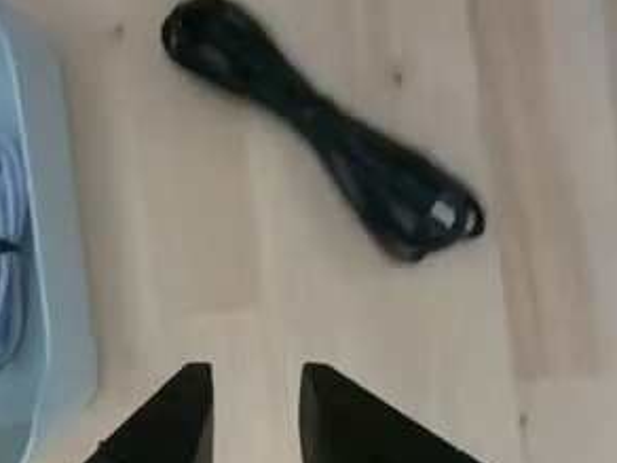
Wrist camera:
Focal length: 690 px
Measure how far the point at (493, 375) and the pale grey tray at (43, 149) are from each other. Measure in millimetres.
202 mm.
